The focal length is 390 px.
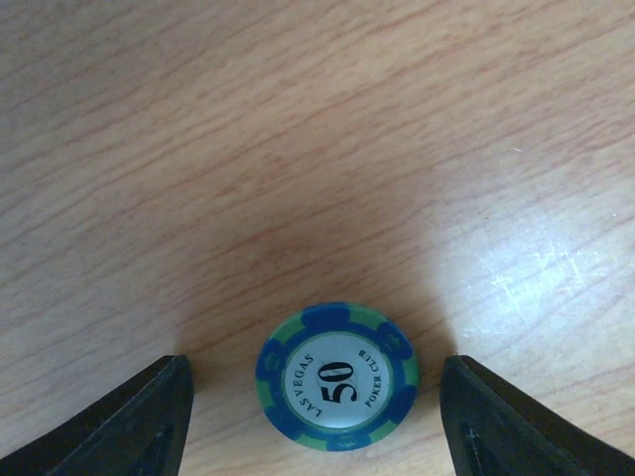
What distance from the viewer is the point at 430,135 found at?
85 millimetres

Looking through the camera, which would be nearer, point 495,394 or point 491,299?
point 495,394

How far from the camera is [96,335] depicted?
9.4 centimetres

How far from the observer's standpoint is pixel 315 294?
92 mm

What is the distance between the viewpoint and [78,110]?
8.3cm

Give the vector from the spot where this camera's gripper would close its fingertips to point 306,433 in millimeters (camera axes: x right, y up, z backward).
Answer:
(-3, -15, -2)

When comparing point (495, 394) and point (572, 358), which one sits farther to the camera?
point (572, 358)

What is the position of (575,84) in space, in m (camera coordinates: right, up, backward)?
(0.056, 0.033, -0.083)

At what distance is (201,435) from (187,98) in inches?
3.28

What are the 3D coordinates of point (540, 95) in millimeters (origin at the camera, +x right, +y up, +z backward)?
(49, 31, -83)

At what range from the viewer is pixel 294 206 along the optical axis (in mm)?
88

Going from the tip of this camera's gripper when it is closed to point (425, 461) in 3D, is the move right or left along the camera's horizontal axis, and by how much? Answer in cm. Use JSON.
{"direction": "right", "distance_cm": 2.9}

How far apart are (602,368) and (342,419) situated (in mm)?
67

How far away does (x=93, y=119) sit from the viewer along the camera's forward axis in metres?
0.083

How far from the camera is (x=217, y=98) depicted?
3.26 inches

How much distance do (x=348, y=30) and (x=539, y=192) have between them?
0.182 feet

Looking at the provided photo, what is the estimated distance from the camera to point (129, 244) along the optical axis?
0.293 feet

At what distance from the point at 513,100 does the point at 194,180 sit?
72 millimetres

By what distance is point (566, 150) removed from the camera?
0.280ft

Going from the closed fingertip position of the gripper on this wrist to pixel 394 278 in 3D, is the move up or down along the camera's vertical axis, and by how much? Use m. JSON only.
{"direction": "up", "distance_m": 0.025}

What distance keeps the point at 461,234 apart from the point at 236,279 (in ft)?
0.175

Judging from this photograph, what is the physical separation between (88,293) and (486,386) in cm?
9.0

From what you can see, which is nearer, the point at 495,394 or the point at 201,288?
the point at 495,394

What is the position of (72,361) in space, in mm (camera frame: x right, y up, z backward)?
(-60, -30, -96)

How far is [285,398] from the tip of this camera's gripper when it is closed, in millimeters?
9
